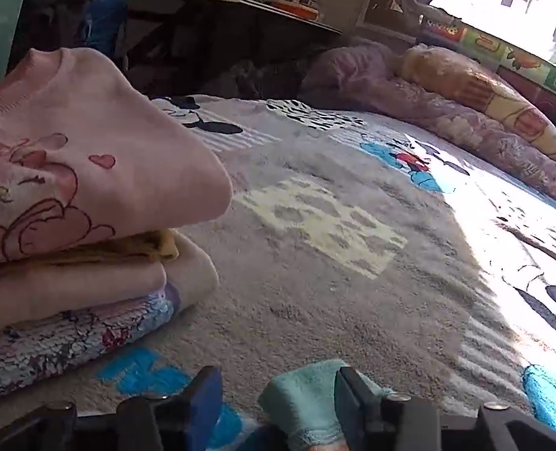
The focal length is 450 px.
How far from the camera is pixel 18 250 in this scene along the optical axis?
140 mm

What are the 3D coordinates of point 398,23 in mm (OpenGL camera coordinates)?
(462, 799, -1575)

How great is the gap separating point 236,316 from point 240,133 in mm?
373

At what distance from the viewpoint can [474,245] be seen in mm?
509

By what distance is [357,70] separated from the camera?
135.4 centimetres

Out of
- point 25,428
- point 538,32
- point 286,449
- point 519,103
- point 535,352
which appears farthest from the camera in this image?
point 538,32

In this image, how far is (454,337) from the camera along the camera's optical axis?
30.1 centimetres

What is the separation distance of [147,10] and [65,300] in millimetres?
1144

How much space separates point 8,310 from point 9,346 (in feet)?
0.05

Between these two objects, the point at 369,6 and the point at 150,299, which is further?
the point at 369,6

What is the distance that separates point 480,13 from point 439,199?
132.3cm

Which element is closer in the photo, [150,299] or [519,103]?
[150,299]

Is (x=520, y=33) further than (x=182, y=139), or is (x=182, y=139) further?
(x=520, y=33)

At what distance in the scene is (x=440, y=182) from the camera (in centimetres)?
73.9

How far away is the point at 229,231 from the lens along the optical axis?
330 millimetres

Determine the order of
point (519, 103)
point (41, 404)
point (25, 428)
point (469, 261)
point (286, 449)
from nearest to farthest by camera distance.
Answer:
point (25, 428) < point (41, 404) < point (286, 449) < point (469, 261) < point (519, 103)

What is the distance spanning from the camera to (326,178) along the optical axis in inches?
20.70

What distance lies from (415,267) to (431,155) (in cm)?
63.0

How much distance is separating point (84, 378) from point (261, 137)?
46.6 centimetres

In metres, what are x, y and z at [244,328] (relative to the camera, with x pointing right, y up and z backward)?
(-0.018, -0.056, -0.238)

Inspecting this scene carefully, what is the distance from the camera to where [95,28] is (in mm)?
957

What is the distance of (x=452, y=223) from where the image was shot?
1.808ft

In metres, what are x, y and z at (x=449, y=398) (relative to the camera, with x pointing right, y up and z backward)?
(0.104, -0.101, -0.239)
